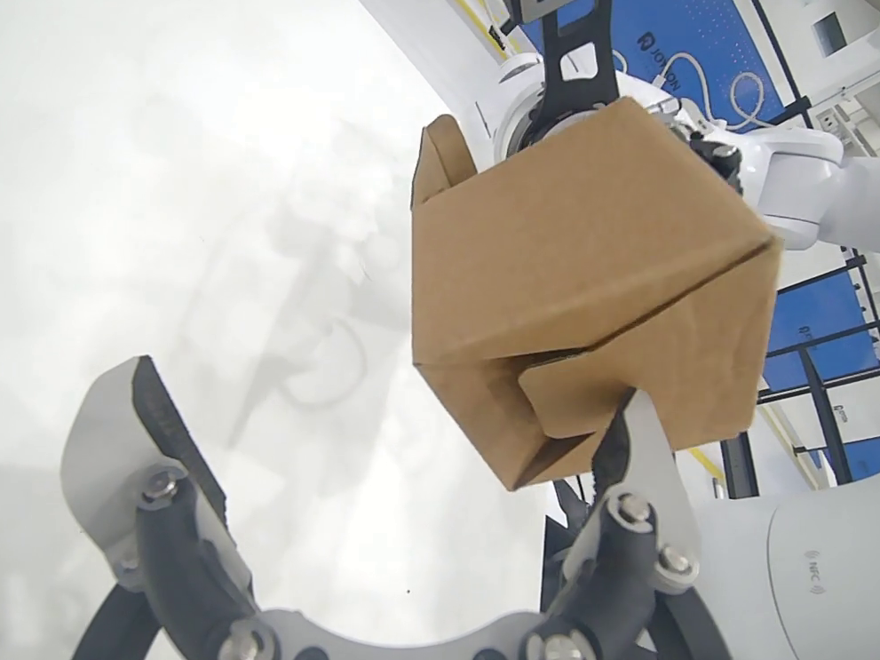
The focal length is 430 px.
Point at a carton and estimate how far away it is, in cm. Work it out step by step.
Pixel: (582, 266)
Edges: (412, 313), (779, 267)
Span in the image = sqrt((779 - 412)^2 + (313 - 267)^2) = 370 px
Actual span ≈ 8.4 cm
Distance = focal length * actual span / span in the image = 430 * 8.4 / 370 = 9.8 cm
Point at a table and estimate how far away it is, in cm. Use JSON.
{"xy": [84, 158], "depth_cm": 23.8}
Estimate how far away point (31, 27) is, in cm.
23.4
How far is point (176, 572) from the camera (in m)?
0.068
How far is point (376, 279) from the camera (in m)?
0.378
